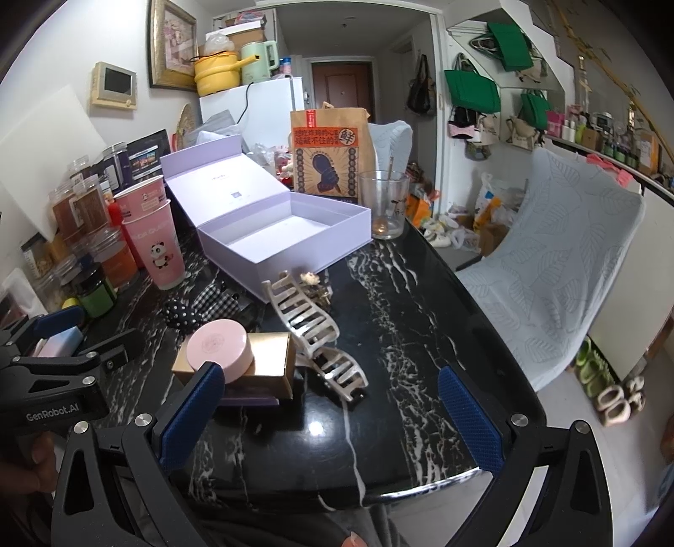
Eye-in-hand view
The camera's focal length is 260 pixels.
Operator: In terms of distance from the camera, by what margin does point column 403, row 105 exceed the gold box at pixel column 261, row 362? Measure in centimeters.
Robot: ~217.2 cm
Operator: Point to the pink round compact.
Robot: column 221, row 347
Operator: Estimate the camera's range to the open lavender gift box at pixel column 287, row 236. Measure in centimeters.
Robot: ~47.4 cm
